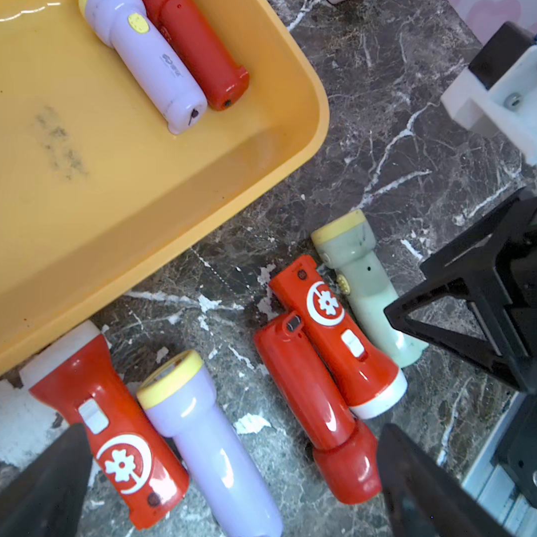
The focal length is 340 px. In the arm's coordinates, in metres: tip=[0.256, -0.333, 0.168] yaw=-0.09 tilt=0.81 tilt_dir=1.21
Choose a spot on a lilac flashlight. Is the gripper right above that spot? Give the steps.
Lilac flashlight: pixel (178, 393)
Going straight down, the gripper lands at: (182, 398)
Gap right in the image ≈ -0.003 m
Gap up in the image ≈ 0.003 m
Image right, in the arm's axes = (cos(yaw), sin(yaw)) = (cos(-0.09), sin(-0.09)) = (0.996, -0.090)
Image up, in the arm's axes = (-sin(yaw), cos(yaw)) = (0.090, 0.996)
Move = gap right · image right + gap up · image up = -0.003 · (0.996, -0.090) + 0.003 · (0.090, 0.996) = (-0.003, 0.003) m
New position = tip + move = (0.256, -0.333) + (-0.003, 0.003) = (0.253, -0.330) m
Length of the move = √((-0.003)² + 0.003²) = 0.004 m
Lined up (within 0.02 m)? 0.004 < 0.02, so yes
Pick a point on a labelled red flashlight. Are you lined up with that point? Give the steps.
Labelled red flashlight: pixel (341, 437)
Going straight down, the gripper lands at: (182, 398)
Gap right in the image ≈ 0.108 m
Gap up in the image ≈ -0.026 m
Image right, in the arm's axes = (cos(yaw), sin(yaw)) = (cos(-0.09), sin(-0.09)) = (0.996, -0.090)
Image up, in the arm's axes = (-sin(yaw), cos(yaw)) = (0.090, 0.996)
Move = gap right · image right + gap up · image up = 0.108 · (0.996, -0.090) + (-0.026) · (0.090, 0.996) = (0.105, -0.036) m
New position = tip + move = (0.256, -0.333) + (0.105, -0.036) = (0.361, -0.369) m
Length of the move = √(0.105² + (-0.036)²) = 0.111 m
Lined up (within 0.02 m)? 0.111 ≥ 0.02, so no
